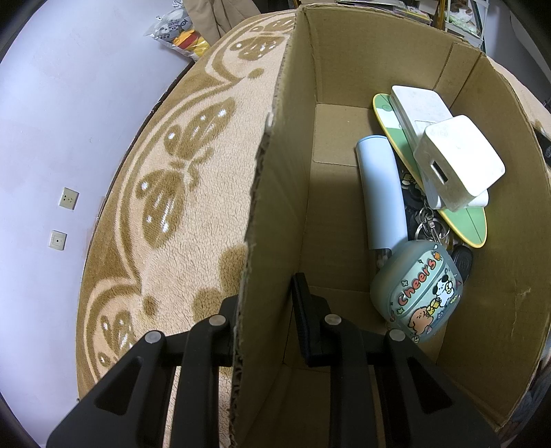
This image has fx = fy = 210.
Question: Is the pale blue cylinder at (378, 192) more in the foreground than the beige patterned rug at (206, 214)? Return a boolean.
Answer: true

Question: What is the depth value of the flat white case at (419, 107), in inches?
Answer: roughly 4.4in

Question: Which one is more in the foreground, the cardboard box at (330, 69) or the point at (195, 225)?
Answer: the cardboard box at (330, 69)

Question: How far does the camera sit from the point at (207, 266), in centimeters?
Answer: roughly 18.0cm

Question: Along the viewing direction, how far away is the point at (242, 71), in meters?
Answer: roughly 0.242m

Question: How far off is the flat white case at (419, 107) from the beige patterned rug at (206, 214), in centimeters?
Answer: roughly 20.6cm

